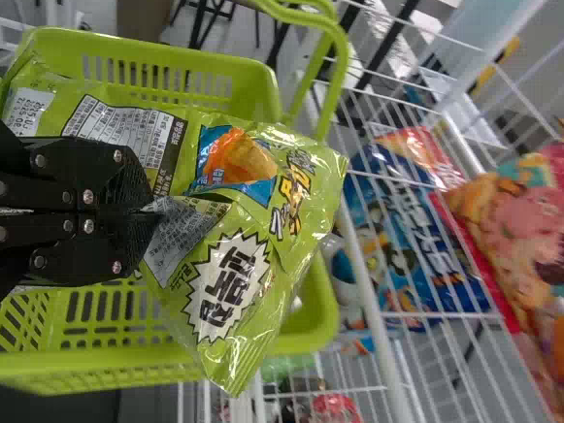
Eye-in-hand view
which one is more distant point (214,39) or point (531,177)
Point (214,39)

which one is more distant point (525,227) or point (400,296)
Point (400,296)

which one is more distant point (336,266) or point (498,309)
Point (336,266)

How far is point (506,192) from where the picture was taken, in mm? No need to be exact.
374 millimetres

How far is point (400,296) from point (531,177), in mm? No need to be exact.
199 millimetres

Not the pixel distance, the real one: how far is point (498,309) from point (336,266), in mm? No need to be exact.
225 millimetres

